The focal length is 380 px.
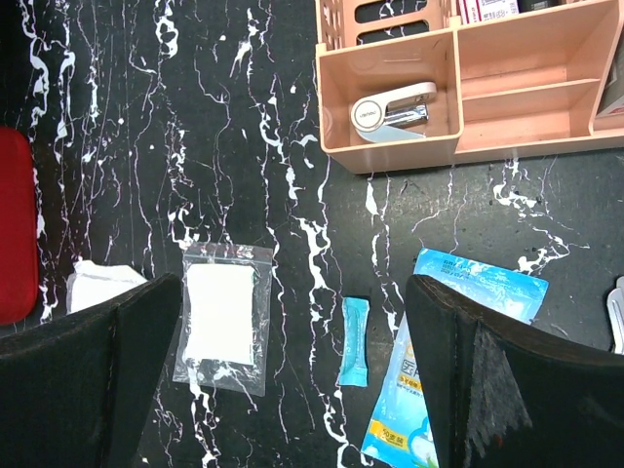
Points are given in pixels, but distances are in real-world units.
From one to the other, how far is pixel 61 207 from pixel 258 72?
0.863 feet

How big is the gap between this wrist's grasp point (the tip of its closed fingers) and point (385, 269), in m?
0.181

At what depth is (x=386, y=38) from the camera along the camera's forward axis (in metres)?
0.316

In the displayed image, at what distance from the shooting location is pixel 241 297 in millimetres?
348

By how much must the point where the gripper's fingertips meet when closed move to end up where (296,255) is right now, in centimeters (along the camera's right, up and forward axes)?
(-0.6, 0.1, 18.9)

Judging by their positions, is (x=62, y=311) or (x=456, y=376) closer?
(x=456, y=376)

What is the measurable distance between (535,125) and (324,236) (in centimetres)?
18.0

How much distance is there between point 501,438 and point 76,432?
8.9 centimetres

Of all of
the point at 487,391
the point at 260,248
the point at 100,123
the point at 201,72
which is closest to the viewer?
the point at 487,391

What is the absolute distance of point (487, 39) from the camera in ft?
0.753

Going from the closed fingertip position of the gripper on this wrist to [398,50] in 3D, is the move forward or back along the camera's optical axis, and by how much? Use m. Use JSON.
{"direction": "forward", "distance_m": 0.088}

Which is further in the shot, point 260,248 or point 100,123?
point 100,123

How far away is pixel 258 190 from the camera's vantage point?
34.9 centimetres

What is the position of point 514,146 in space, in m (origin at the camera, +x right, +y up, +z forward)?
(0.133, 0.060, 0.251)

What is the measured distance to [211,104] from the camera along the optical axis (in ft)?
1.192

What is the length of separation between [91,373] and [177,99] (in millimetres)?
343

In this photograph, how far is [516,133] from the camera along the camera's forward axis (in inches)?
10.96

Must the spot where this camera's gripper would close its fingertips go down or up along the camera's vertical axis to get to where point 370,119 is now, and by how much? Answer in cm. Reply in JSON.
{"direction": "up", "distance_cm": 10.6}

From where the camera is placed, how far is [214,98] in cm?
36.2

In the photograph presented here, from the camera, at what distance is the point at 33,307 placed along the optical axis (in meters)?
0.427

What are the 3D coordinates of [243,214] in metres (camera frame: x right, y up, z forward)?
(-0.064, 0.022, 0.354)

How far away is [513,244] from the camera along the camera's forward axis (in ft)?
0.948

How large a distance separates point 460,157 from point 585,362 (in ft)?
0.783

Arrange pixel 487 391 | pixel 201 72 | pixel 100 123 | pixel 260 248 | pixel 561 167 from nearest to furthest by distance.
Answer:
pixel 487 391
pixel 561 167
pixel 260 248
pixel 201 72
pixel 100 123

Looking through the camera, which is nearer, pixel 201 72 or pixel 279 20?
pixel 279 20

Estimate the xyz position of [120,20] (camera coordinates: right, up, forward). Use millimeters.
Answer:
(-200, 225, 394)

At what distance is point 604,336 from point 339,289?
196mm
